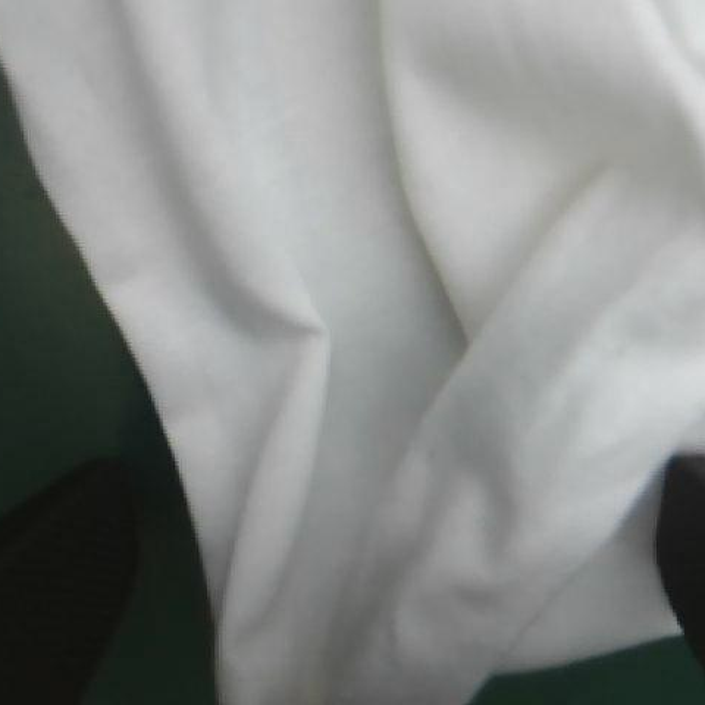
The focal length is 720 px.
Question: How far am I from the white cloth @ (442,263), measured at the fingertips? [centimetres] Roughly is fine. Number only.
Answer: 4

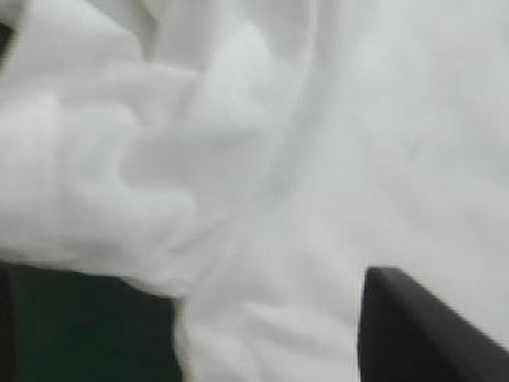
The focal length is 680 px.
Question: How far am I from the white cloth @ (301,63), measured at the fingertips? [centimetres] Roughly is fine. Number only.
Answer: 13

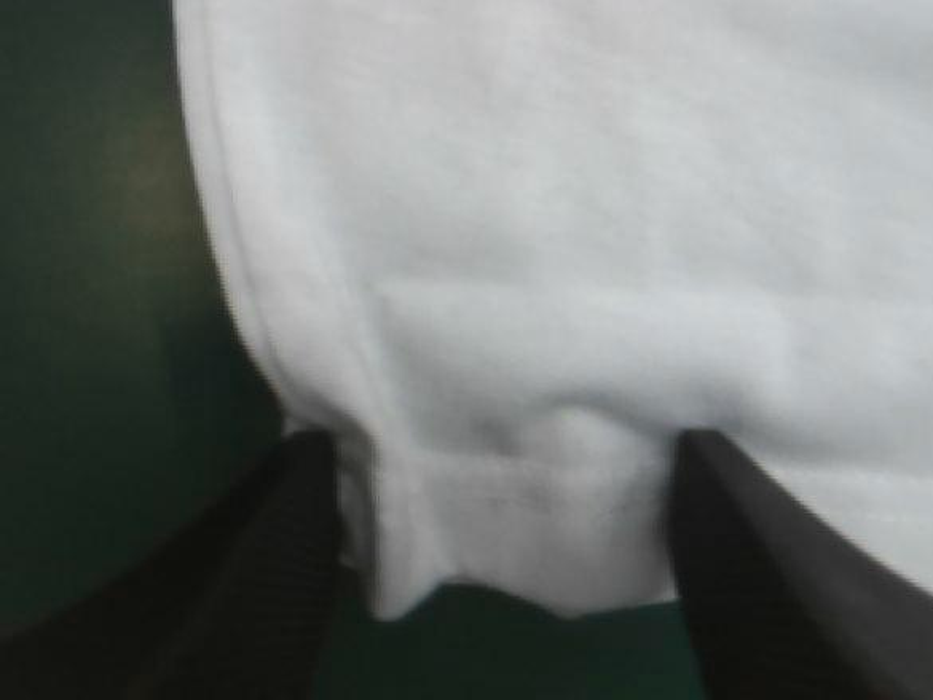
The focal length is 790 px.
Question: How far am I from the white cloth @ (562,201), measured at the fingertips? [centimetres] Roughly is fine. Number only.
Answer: 4

